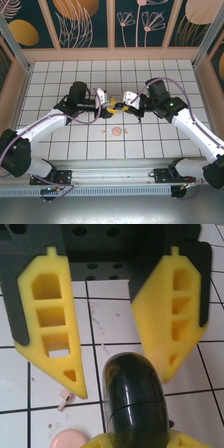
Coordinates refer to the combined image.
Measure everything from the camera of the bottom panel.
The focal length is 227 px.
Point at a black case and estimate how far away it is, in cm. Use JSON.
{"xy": [135, 413], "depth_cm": 7.4}
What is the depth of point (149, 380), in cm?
8.1
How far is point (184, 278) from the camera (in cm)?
10.9
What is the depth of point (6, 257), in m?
0.081
